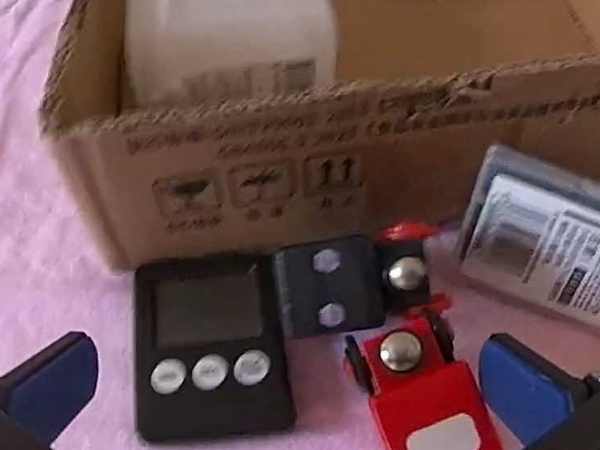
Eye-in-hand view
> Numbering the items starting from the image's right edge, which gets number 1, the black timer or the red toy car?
the red toy car
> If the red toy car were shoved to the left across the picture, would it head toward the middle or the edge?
the middle
